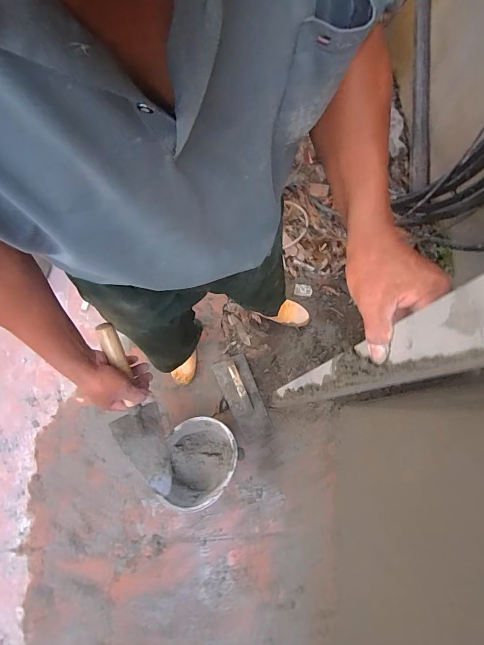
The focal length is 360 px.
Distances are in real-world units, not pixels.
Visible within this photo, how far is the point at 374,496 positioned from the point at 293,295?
0.772m

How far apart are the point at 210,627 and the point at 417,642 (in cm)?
62.8

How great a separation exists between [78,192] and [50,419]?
1.326 metres

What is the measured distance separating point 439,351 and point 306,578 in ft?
3.941

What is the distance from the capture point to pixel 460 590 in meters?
1.056

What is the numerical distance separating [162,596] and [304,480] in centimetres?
59.8

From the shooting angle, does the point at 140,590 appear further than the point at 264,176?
Yes

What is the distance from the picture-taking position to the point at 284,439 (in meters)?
1.273

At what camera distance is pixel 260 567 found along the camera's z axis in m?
1.173

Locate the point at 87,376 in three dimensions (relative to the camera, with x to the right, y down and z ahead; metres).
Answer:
(-0.214, 0.075, 0.494)

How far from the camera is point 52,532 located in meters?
1.239

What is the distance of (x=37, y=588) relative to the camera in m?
1.215

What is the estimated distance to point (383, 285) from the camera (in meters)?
0.322

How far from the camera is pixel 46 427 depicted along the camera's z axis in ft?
4.366

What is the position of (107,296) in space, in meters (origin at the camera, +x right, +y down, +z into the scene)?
(-0.227, -0.044, 0.603)

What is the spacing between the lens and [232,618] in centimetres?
115.2

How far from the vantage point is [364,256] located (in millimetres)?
333

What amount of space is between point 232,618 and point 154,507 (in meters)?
0.422

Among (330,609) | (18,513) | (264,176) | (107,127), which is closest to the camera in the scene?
(107,127)

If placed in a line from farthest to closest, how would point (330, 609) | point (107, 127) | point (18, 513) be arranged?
point (18, 513) > point (330, 609) > point (107, 127)

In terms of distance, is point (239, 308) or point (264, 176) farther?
point (239, 308)

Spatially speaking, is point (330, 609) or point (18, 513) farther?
point (18, 513)

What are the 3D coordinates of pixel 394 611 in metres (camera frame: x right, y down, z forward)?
(0.467, 0.887, 1.097)
